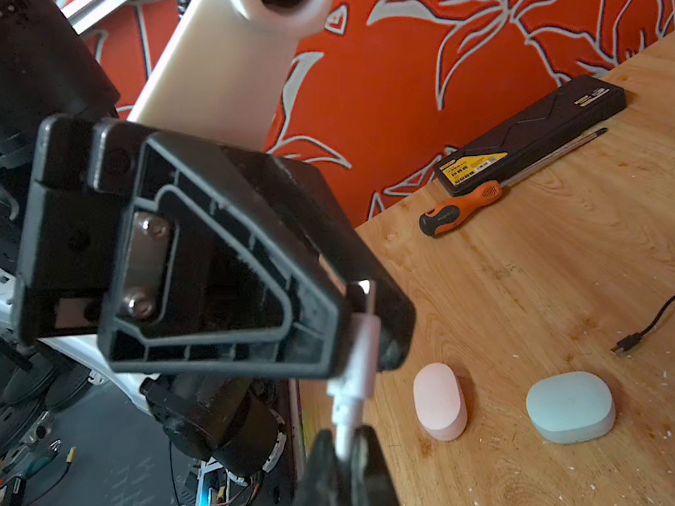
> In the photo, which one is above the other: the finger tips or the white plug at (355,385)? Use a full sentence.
In the photo, the white plug at (355,385) is above the finger tips.
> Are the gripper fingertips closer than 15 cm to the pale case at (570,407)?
no
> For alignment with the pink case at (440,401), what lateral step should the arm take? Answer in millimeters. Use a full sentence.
To be in line with the pink case at (440,401), the fingertips should slide 78 mm to the right.
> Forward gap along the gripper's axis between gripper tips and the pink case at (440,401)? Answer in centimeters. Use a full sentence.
In the gripper's forward direction, the gap from the tips to the pink case at (440,401) measures 20.1 cm.
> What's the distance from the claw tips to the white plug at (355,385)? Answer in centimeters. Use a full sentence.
The Euclidean distance from the gripper fingertips to the white plug at (355,385) is 1.5 cm.
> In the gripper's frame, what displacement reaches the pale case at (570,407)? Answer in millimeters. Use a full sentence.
The fingertips will meet the pale case at (570,407) after a gripper-frame move of 163 mm to the right, 180 mm down and 163 mm forward.
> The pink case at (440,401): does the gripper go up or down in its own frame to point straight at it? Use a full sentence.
To aim directly at the pink case at (440,401), the end effector must shift, in its own frame, down.
